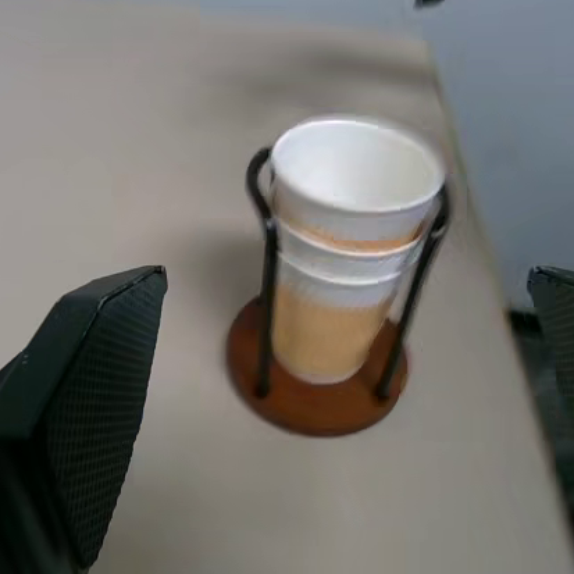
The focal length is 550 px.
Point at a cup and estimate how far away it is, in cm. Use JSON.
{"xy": [359, 184], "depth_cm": 26.2}
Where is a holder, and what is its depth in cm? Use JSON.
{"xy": [342, 407], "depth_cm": 28.7}
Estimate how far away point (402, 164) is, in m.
0.26
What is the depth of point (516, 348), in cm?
33.8
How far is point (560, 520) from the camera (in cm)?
26.1
